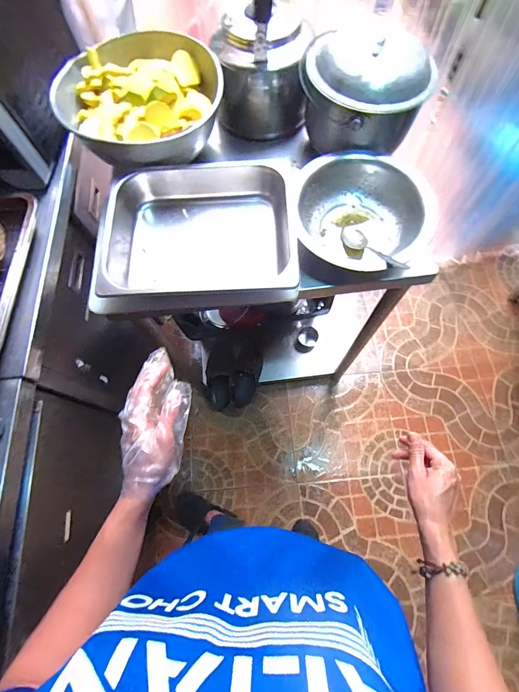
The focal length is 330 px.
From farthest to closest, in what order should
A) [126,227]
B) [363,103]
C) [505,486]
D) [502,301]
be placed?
1. [502,301]
2. [505,486]
3. [126,227]
4. [363,103]

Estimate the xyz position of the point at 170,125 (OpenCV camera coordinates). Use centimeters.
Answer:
(-15.8, -39.0, 57.8)

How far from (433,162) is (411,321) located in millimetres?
657

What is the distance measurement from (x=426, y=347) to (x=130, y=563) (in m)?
1.333

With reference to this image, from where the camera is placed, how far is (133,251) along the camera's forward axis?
0.590 meters

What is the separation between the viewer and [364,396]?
1303mm

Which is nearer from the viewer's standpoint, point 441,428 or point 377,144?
point 377,144

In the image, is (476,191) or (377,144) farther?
(476,191)

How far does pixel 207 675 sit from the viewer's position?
19.1 centimetres

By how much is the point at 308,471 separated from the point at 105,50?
1.282 m

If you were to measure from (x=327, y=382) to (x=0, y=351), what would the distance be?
1071 millimetres

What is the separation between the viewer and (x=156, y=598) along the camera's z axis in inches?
10.57

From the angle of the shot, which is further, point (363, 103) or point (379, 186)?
point (379, 186)

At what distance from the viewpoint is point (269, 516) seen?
1.159 metres

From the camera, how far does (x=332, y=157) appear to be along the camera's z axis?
0.572 m

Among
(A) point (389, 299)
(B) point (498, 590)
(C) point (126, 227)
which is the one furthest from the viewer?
(B) point (498, 590)

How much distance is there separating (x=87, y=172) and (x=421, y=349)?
131.1 centimetres

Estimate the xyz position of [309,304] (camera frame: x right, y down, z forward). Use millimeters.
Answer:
(195, -162, 1266)

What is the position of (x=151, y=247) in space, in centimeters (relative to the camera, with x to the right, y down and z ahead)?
(-20.2, -18.5, 61.4)

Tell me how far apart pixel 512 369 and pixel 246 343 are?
104.8 cm

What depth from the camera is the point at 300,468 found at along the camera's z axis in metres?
1.214

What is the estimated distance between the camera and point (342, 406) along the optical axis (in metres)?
1.294

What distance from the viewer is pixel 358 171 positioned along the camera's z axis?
594 mm
